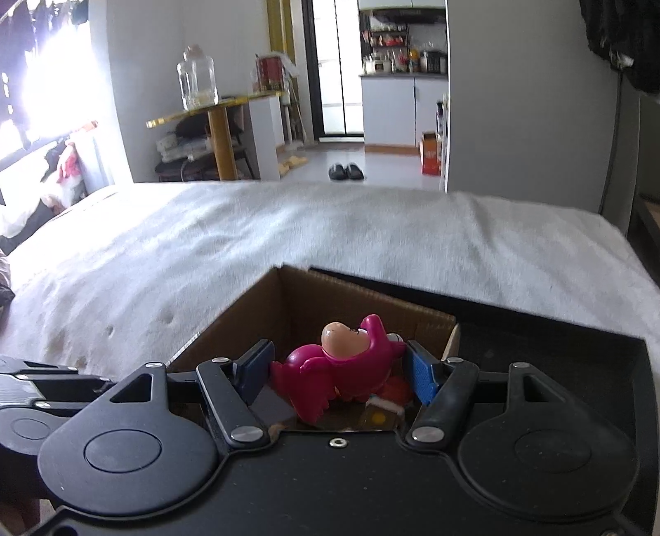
| distance from camera to point (336, 499) | 4 cm. |
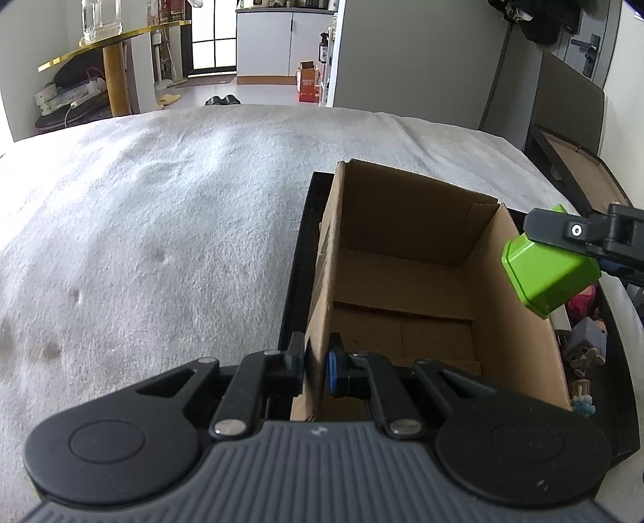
| distance from camera to point (317, 41) | 190 cm. |
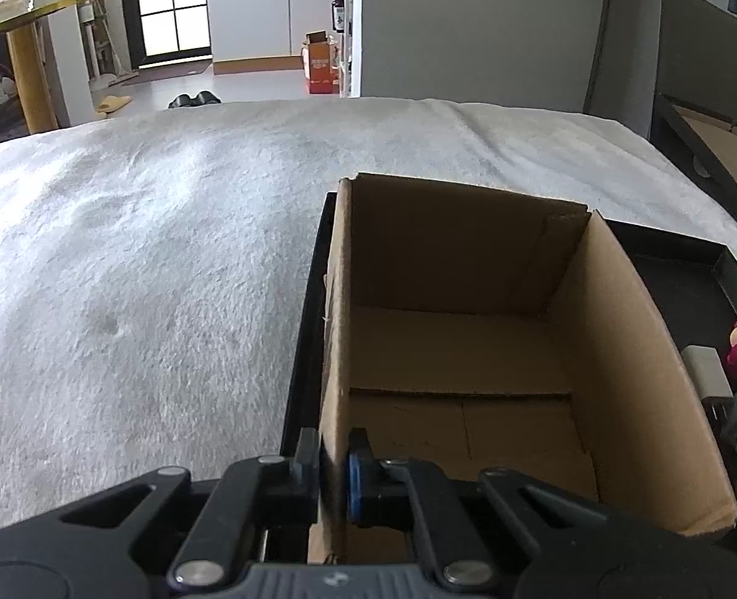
| distance from camera to point (224, 300) | 29 cm. |
